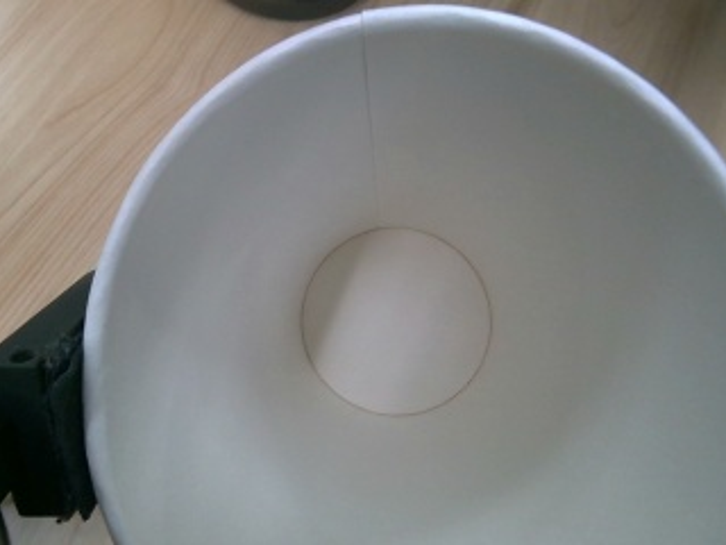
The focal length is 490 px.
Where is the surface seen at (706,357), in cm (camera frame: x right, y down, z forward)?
(4.6, 1.1, 6.9)

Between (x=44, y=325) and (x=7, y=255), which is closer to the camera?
(x=44, y=325)

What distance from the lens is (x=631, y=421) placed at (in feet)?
0.261

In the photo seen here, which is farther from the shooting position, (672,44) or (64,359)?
(672,44)

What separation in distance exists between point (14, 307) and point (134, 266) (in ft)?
0.531

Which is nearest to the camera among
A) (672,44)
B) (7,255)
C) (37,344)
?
(37,344)

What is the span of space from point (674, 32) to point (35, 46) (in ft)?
1.153

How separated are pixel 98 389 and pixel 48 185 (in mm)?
183

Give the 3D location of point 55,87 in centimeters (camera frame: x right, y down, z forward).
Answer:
(-14.4, -8.7, 21.9)

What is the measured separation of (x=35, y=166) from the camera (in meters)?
0.205

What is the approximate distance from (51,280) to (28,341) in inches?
6.10

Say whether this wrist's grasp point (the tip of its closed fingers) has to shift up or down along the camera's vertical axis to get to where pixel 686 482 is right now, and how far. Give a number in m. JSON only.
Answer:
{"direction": "down", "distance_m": 0.021}

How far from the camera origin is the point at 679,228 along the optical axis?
6.9cm

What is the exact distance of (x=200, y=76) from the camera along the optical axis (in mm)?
235

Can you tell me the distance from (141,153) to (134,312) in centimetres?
17.4

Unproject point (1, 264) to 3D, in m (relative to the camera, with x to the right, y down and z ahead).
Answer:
(-0.148, -0.003, 0.189)

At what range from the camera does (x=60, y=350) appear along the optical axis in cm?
6.0

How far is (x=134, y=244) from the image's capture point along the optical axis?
64 millimetres

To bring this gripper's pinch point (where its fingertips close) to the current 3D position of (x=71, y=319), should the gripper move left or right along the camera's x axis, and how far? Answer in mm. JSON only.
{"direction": "left", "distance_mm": 42}

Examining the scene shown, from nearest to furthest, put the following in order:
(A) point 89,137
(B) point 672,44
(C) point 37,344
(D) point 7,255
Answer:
(C) point 37,344, (D) point 7,255, (A) point 89,137, (B) point 672,44

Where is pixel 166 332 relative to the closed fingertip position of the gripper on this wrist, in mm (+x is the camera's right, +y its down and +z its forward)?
(-32, 2, -39)

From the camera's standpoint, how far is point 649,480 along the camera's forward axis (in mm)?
75

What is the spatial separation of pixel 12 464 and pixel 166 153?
44 mm

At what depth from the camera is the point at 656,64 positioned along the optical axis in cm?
29.1

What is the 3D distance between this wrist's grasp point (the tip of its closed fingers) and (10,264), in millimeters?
164

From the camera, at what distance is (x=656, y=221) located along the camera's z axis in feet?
0.235
